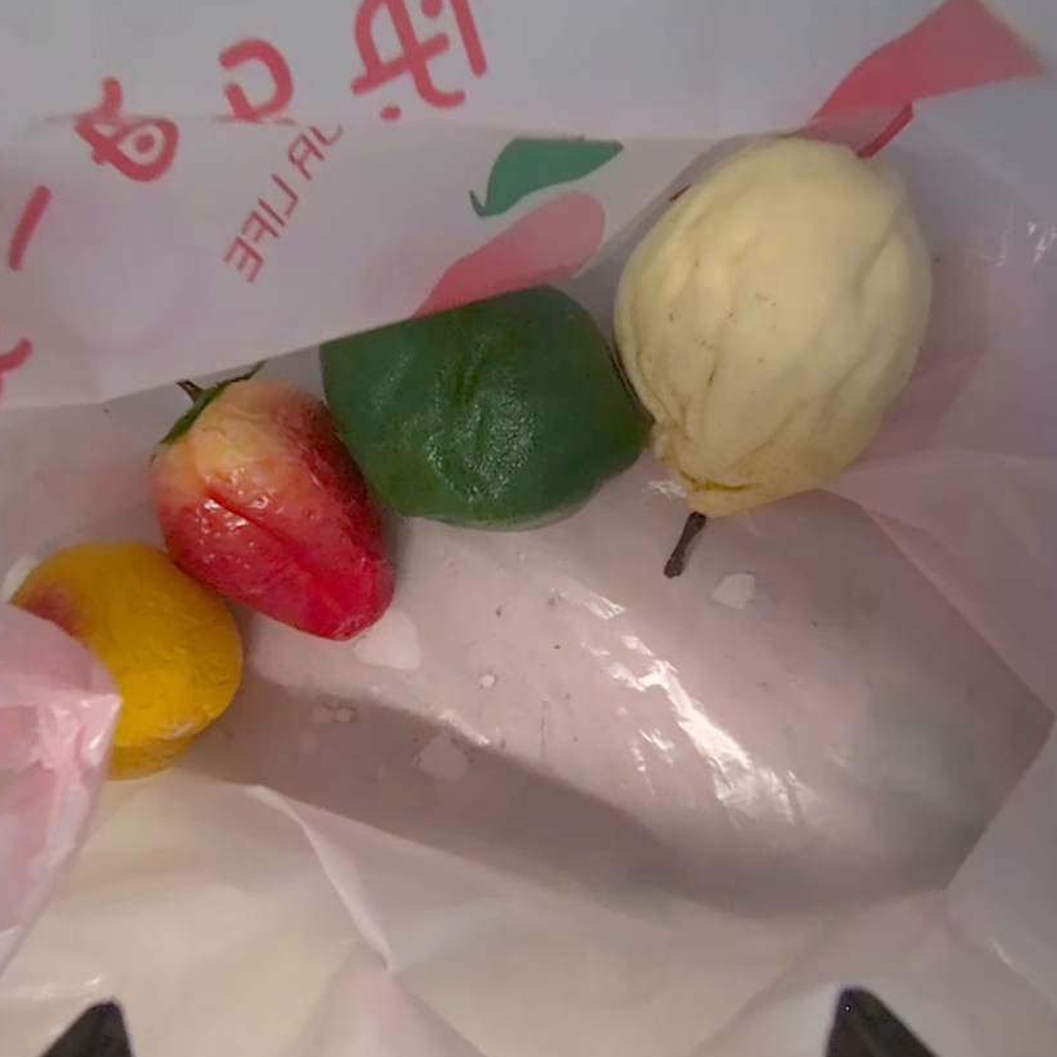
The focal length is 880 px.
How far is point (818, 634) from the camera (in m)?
0.234
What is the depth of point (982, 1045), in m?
0.210
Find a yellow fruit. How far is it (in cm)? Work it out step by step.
Location: (127, 605)
Endpoints: (85, 545), (195, 735)
Size in pixels = sqrt((195 - 85)^2 + (735 - 545)^2) = 220 px
Physical size: about 5.7 cm
Depth = focal length * physical size / size in pixels = 880 * 5.7 / 220 = 22.8 cm
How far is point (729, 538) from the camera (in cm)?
24.3
